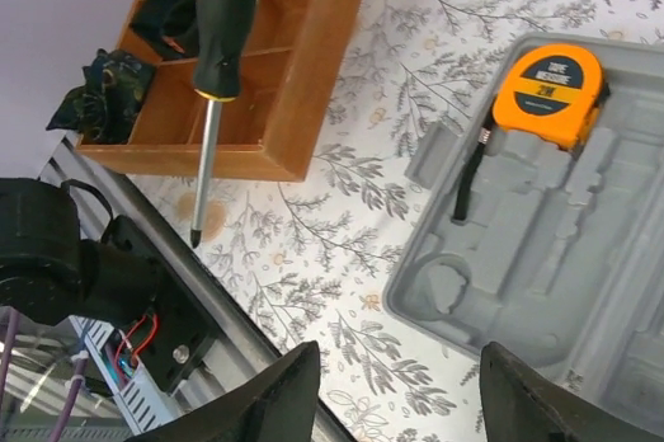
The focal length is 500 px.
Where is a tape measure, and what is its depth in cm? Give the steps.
Location: (552, 95)
Edges: (534, 133), (575, 45)
Size in pixels = √((575 - 534)² + (133 - 45)²) = 97 px
Actual size ≈ 5.8 cm
Distance from the camera = focal length × actual size / size in pixels = 500 × 5.8 / 97 = 29.9 cm
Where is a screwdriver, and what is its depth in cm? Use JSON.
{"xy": [225, 4], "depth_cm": 15.9}
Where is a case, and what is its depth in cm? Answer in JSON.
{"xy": [634, 268], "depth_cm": 24.8}
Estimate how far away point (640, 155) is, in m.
0.277
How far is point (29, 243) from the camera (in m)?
0.320
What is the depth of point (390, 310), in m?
0.303
